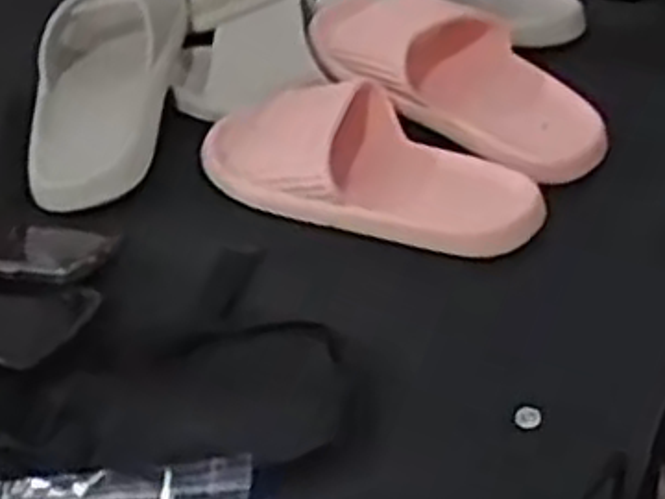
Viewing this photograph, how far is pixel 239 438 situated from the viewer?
2.071ft

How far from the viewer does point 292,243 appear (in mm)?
750

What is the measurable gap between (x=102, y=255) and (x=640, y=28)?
0.569m

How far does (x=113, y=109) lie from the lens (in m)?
0.887

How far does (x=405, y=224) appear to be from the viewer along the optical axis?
2.389 feet

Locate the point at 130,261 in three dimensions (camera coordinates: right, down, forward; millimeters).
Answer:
(-130, 8, 729)

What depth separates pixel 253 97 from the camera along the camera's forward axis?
0.895m

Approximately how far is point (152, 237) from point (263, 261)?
3.35 inches

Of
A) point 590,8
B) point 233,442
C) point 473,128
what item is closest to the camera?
point 233,442

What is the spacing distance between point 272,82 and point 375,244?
0.699 ft

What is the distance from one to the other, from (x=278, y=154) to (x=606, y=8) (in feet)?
1.387

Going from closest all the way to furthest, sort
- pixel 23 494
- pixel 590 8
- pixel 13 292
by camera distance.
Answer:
pixel 23 494 < pixel 13 292 < pixel 590 8

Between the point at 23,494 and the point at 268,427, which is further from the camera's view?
the point at 268,427

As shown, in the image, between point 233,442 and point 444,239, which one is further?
point 444,239

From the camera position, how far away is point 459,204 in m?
0.735

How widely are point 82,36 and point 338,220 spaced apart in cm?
34.2

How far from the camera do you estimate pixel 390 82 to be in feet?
2.688

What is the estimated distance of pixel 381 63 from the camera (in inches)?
32.99

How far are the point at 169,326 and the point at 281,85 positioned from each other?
10.78 inches

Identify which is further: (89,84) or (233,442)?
(89,84)

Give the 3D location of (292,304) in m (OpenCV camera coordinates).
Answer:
(-0.024, 0.033, 0.684)

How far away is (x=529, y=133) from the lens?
2.622 ft

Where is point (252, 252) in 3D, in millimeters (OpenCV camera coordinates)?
(-52, 2, 733)
